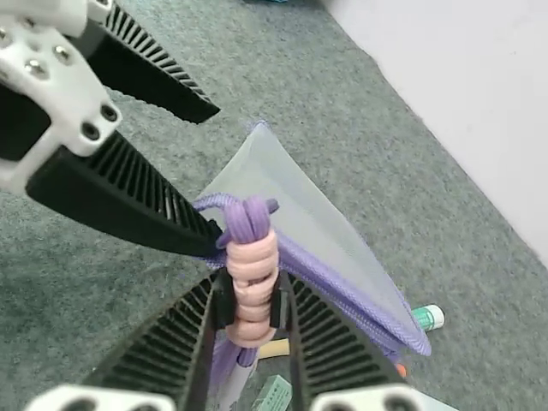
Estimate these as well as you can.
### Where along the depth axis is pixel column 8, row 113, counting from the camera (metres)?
about 0.097 metres

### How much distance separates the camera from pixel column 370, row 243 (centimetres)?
about 37.0 centimetres

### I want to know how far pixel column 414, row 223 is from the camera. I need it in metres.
about 0.409 metres

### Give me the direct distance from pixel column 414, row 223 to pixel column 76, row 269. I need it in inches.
about 12.5 inches

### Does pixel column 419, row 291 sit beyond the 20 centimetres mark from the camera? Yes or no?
yes

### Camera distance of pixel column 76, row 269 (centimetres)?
about 25.5 centimetres

